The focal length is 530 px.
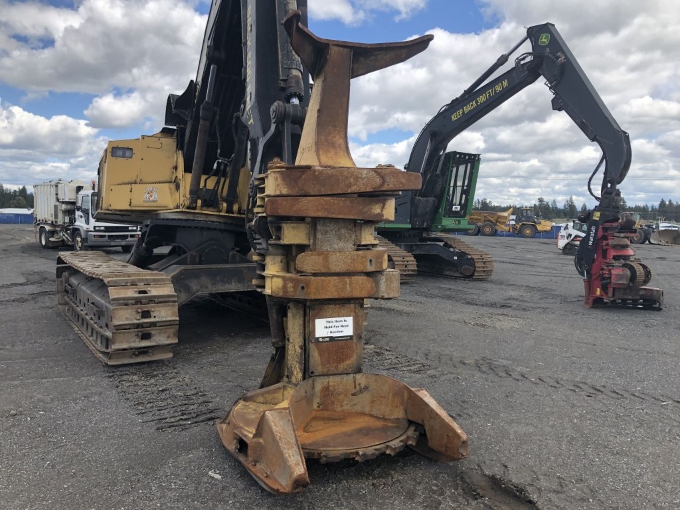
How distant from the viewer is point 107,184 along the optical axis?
6914 millimetres

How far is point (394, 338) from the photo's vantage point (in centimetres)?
663

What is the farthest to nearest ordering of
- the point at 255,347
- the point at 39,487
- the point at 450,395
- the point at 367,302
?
the point at 255,347, the point at 450,395, the point at 367,302, the point at 39,487

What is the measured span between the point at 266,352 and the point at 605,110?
26.4ft

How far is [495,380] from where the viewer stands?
16.4ft

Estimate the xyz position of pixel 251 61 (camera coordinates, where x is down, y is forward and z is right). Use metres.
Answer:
(-1.88, 5.17, -0.85)

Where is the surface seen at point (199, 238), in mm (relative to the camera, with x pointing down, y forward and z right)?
(-202, 6543, -1724)

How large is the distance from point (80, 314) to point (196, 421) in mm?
3327

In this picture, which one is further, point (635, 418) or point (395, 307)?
point (395, 307)

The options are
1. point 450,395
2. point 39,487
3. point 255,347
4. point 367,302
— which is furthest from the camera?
point 255,347

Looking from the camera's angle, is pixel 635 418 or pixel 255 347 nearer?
pixel 635 418

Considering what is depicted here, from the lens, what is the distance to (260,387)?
346 cm

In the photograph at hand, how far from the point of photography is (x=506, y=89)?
39.0 feet

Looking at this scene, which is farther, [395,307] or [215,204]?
[395,307]

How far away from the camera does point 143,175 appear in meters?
6.97

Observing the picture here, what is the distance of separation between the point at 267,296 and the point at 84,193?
1847cm

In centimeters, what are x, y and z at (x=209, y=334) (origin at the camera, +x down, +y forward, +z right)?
(99, 664, -162)

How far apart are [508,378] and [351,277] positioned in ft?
8.77

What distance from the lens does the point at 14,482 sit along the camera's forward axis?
2977mm

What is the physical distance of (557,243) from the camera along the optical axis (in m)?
26.0

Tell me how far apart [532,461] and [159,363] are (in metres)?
3.63

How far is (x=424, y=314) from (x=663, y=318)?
387 centimetres

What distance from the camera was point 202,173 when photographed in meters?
6.87
